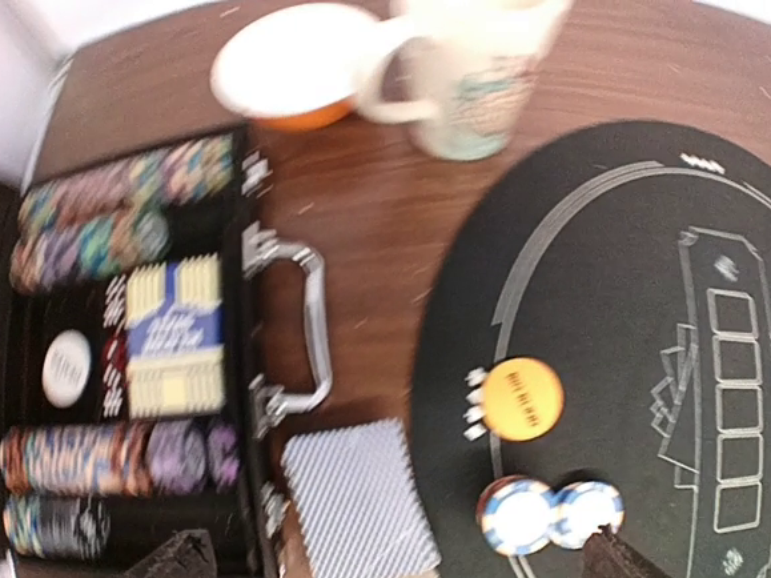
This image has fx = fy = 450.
Bucketing x into two bins where bin 0 is the left half, which does the orange BIG BLIND disc fall in, column 1 or column 0?
(A) column 1
(B) column 0
A
Which sideways direction, left or right, would not bring the gripper nearer to the orange BIG BLIND disc as the camera sees it?
(A) left
(B) right
A
